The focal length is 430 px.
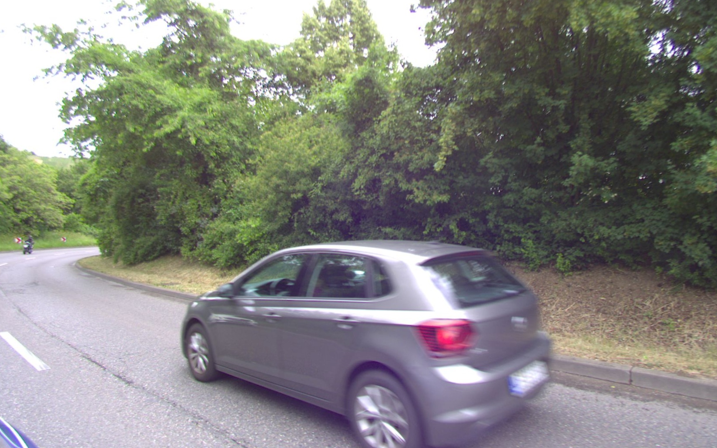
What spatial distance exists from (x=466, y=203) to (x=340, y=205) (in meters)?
2.97

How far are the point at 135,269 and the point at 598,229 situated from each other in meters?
19.5

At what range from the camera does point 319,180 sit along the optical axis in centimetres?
1091

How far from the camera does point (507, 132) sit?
813cm

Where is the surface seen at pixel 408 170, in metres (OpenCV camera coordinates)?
(0.96, -1.00, 8.28)

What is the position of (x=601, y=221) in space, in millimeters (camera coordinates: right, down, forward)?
(3671, -36, 6465)

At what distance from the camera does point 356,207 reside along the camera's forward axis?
1031cm

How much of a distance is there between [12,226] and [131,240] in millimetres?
37938

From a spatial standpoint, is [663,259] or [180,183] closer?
[663,259]

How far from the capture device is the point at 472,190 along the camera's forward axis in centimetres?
853

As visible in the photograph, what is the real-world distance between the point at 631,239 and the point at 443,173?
3.16 m

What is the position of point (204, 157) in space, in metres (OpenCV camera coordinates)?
(-5.54, -2.32, 15.88)

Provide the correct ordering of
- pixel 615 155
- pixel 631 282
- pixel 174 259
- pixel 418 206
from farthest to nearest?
pixel 174 259 > pixel 418 206 > pixel 615 155 > pixel 631 282

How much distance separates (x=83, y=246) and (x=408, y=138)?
206 ft

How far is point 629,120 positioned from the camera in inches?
264

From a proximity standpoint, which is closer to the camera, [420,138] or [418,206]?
[420,138]

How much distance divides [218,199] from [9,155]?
178 feet

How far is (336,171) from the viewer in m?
9.99

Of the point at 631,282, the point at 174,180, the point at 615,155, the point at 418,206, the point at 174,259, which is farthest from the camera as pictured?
the point at 174,259

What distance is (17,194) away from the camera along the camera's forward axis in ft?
168

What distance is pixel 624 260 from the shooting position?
22.2 feet

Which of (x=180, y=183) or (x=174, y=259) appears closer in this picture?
(x=180, y=183)

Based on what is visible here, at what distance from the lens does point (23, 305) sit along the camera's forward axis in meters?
10.1
